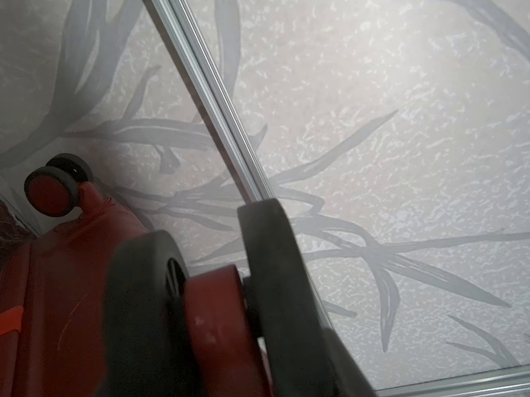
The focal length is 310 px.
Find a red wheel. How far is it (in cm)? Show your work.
Location: (49, 186)
Edges: (34, 170), (69, 211)
Apparent span = √((69 - 34)² + (211 - 170)²) = 54 px
Real span ≈ 6.2 cm
Distance from the camera = focal length · real span / apparent span = 310 · 6.2 / 54 = 35.6 cm
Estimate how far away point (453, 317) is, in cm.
60.2
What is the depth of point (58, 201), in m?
0.352
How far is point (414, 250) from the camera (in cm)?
52.8
